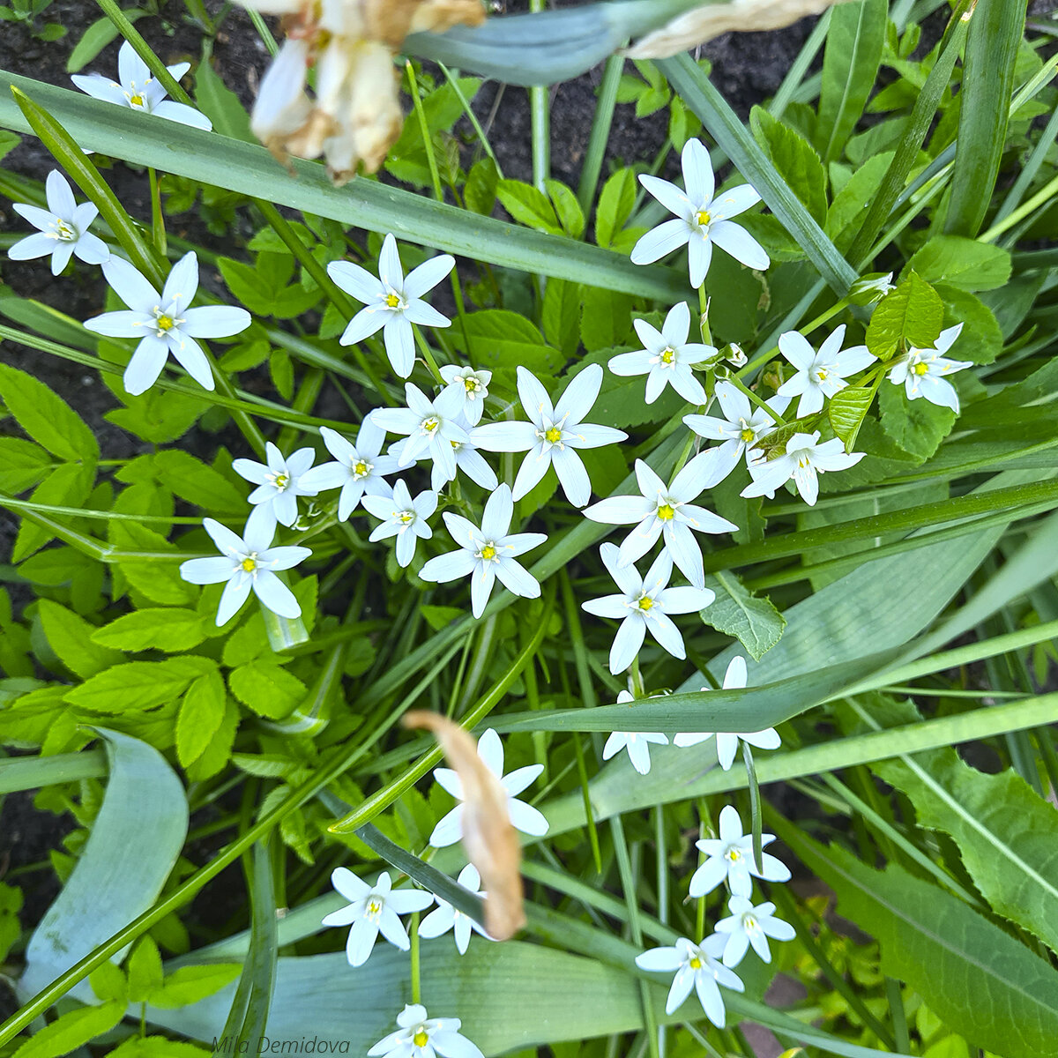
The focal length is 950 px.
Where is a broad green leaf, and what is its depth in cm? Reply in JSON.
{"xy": [113, 861], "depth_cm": 26.7}
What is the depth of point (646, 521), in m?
0.229
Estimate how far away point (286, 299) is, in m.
0.270
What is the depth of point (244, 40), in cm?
32.2
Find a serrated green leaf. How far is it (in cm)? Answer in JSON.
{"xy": [153, 630], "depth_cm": 25.4}
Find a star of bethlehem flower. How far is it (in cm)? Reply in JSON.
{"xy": [165, 322], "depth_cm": 22.4}
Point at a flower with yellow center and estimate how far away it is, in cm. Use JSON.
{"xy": [699, 218], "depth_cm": 22.8}
